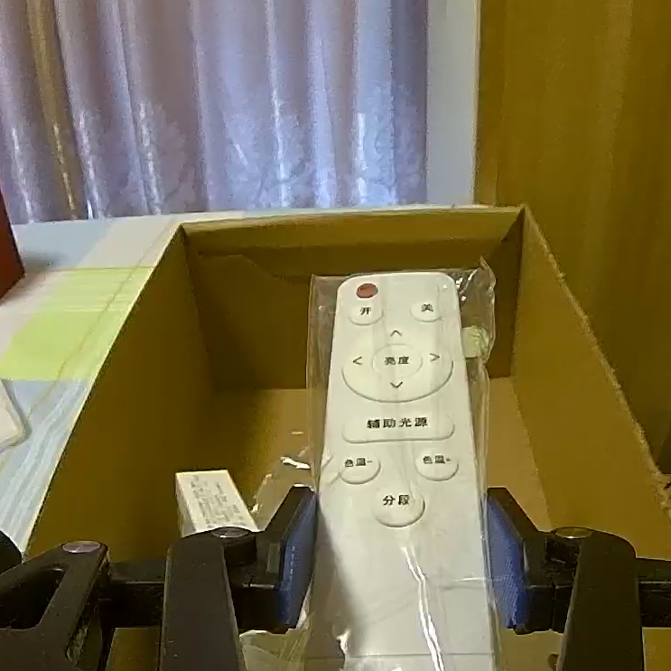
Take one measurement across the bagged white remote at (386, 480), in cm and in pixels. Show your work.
Actual span ~ 3.5 cm
Opposite edges: (319, 482), (478, 479)
Span in the image = sqrt((478 - 319)**2 + (482 - 479)**2) = 159 px
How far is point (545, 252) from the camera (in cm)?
35.1
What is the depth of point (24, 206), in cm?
148.4
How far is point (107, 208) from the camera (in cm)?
154.2
